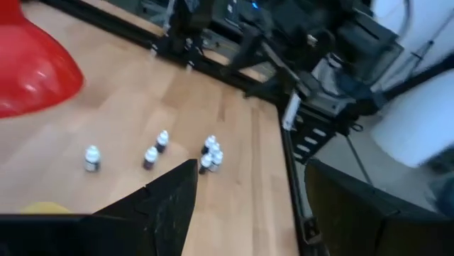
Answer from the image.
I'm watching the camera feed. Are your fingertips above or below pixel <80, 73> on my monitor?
below
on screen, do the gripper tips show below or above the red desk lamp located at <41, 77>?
below
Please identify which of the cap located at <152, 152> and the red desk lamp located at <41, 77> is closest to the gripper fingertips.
red desk lamp
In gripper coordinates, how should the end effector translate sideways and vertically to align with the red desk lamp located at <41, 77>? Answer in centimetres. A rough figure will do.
left: 18, up: 3
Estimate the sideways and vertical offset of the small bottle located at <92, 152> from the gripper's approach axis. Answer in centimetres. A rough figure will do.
left: 21, down: 9
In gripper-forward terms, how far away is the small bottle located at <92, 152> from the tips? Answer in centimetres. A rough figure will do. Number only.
20
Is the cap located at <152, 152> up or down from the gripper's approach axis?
down
